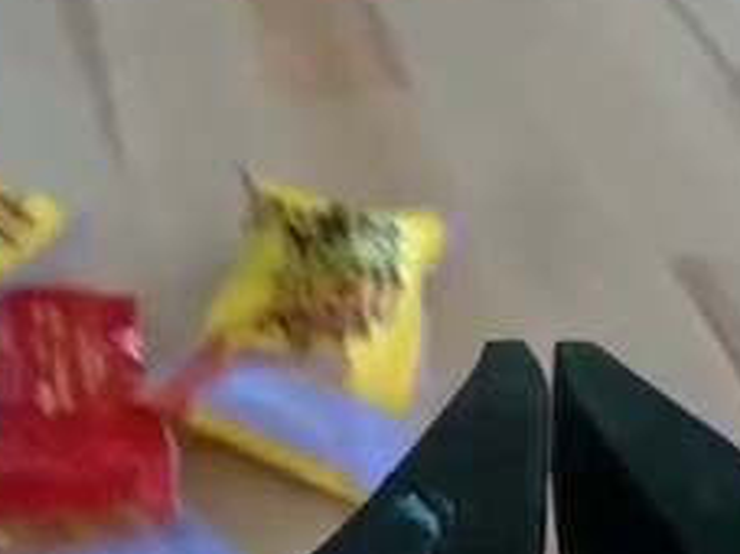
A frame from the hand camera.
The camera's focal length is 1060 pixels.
How far does the spot at (679, 265) lie from the point of view of this shot (mm)? Return JSON. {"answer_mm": 280}
Is it the case that the spot at (8, 17) is closer to the camera than the spot at (275, 493)? Return JSON. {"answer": false}
Find the distance between the spot at (451, 66) and the camera. Measure in mm. Return JSON. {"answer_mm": 324}
Is the spot at (621, 177) less than 170 mm out from the lens? Return JSON. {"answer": false}
what depth is the spot at (278, 109) at
Measure in mm. Return JSON. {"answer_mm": 308}
Is distance camera to the spot at (132, 177) smaller than 210 mm? Return JSON. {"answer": false}
